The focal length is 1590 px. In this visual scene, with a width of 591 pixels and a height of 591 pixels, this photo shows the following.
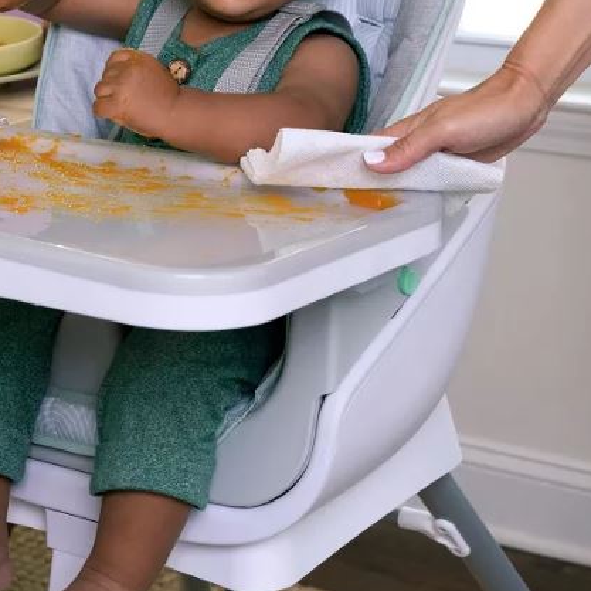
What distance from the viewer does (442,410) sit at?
1410mm

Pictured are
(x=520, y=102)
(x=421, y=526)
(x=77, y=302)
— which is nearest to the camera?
(x=77, y=302)

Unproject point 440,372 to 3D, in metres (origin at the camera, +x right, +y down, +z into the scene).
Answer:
(0.12, 0.06, 1.30)

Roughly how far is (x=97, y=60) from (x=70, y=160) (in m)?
0.31

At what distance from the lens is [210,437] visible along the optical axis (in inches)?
46.2

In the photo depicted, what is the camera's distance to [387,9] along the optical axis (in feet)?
4.75

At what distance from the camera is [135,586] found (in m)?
1.17

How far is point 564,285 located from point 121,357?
1064mm

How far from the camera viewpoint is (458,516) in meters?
1.40

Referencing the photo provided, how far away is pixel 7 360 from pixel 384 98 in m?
0.39

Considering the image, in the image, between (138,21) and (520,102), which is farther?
(138,21)

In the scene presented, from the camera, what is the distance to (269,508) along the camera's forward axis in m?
1.15

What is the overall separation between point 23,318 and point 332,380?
0.28 m

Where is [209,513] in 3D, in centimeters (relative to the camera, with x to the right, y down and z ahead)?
(-6, 16, 117)

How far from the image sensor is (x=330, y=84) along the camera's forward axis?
4.40 feet

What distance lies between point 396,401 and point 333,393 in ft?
0.30

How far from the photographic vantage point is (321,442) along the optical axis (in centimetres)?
114

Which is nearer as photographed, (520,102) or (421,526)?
(520,102)

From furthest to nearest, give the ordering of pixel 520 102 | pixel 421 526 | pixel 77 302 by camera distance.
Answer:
pixel 421 526 → pixel 520 102 → pixel 77 302

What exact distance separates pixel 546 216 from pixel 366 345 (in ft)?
3.44

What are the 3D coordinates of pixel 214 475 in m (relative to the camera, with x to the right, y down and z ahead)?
(-0.06, 0.13, 1.17)

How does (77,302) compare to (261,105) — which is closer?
(77,302)

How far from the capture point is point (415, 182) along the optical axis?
3.49 feet
